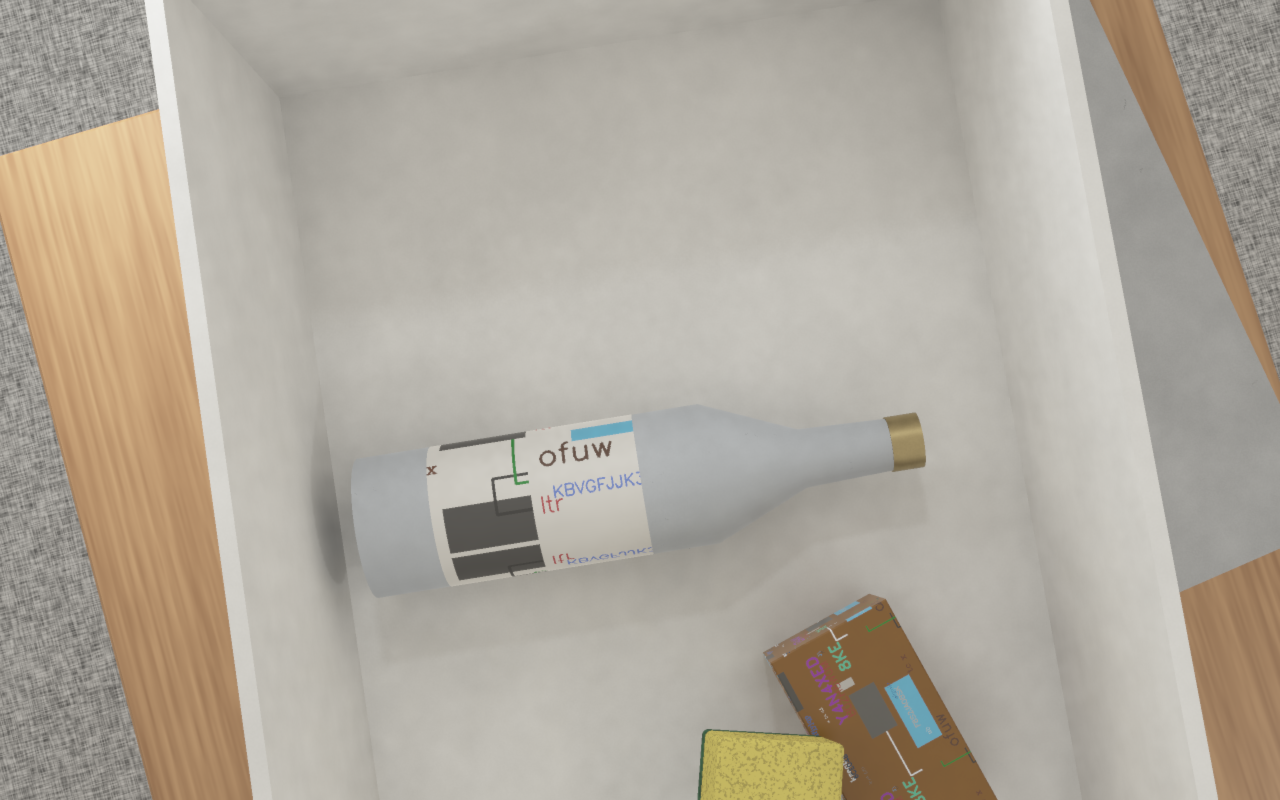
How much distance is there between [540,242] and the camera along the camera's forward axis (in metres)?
0.912

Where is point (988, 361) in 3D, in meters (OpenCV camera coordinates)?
(0.197, -0.022, 0.900)

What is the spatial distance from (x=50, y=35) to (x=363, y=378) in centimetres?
86.1

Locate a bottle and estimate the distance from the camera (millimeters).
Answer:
[597,491], 823 millimeters

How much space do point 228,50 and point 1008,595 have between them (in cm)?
51.0

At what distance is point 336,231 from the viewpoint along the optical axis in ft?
3.001

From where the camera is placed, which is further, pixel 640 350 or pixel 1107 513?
pixel 640 350

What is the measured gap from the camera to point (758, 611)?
2.925 feet

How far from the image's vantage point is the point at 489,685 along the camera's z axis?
89.1cm

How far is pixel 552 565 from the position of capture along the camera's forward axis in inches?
33.25

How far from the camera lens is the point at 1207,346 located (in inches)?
35.48

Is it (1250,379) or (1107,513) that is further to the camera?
(1250,379)

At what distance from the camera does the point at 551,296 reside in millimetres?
909

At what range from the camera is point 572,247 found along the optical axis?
0.911 m

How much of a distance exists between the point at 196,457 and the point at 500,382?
0.179m

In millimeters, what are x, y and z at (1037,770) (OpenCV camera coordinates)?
(219, 205, 881)

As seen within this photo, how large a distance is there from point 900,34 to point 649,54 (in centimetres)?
14.5
